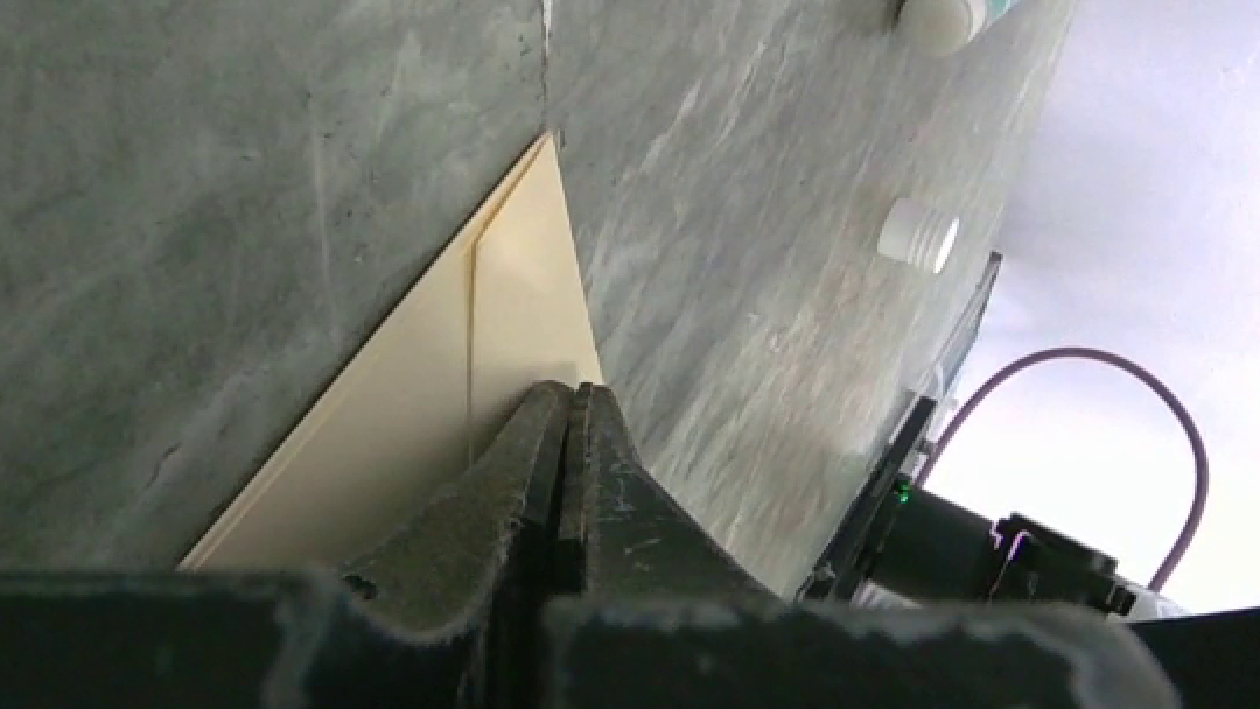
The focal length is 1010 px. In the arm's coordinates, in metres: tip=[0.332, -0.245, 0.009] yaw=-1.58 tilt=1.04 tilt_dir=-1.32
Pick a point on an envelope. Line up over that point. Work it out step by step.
Envelope: pixel (486, 332)
Going straight down, the gripper lands at: (569, 399)
Gap right in the image ~ -0.014 m
Gap up in the image ~ 0.022 m
Image right, in the arm's axes = (cos(yaw), sin(yaw)) = (cos(-1.58), sin(-1.58)) = (-0.009, -1.000)
Image up, in the arm's axes = (-sin(yaw), cos(yaw)) = (1.000, -0.009)
Move = gap right * image right + gap up * image up = -0.014 * (-0.009, -1.000) + 0.022 * (1.000, -0.009) = (0.022, 0.014) m
Goal = tip + move = (0.332, -0.245) + (0.022, 0.014) = (0.354, -0.231) m
Length of the move = sqrt(0.022**2 + 0.014**2) = 0.026 m
Lined up to begin with (within 0.02 m)? 0.026 >= 0.02, so no
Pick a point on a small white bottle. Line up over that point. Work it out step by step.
Small white bottle: pixel (960, 1)
Going straight down, the gripper lands at: (569, 399)
Gap right in the image ~ 0.149 m
Gap up in the image ~ 0.012 m
Image right, in the arm's axes = (cos(yaw), sin(yaw)) = (cos(-1.58), sin(-1.58)) = (-0.009, -1.000)
Image up, in the arm's axes = (-sin(yaw), cos(yaw)) = (1.000, -0.009)
Move = gap right * image right + gap up * image up = 0.149 * (-0.009, -1.000) + 0.012 * (1.000, -0.009) = (0.011, -0.149) m
Goal = tip + move = (0.332, -0.245) + (0.011, -0.149) = (0.343, -0.394) m
Length of the move = sqrt(0.011**2 + (-0.149)**2) = 0.149 m
Lined up to begin with (within 0.02 m)? 0.149 >= 0.02, so no
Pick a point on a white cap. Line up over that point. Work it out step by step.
White cap: pixel (920, 234)
Going straight down, the gripper lands at: (569, 399)
Gap right in the image ~ 0.191 m
Gap up in the image ~ -0.081 m (as if seen from straight overhead; perspective puts the point's pixel above the landing spot)
Image right, in the arm's axes = (cos(yaw), sin(yaw)) = (cos(-1.58), sin(-1.58)) = (-0.009, -1.000)
Image up, in the arm's axes = (-sin(yaw), cos(yaw)) = (1.000, -0.009)
Move = gap right * image right + gap up * image up = 0.191 * (-0.009, -1.000) + (-0.081) * (1.000, -0.009) = (-0.083, -0.190) m
Goal = tip + move = (0.332, -0.245) + (-0.083, -0.190) = (0.249, -0.435) m
Length of the move = sqrt((-0.083)**2 + (-0.190)**2) = 0.207 m
Lined up to begin with (within 0.02 m)? 0.207 >= 0.02, so no
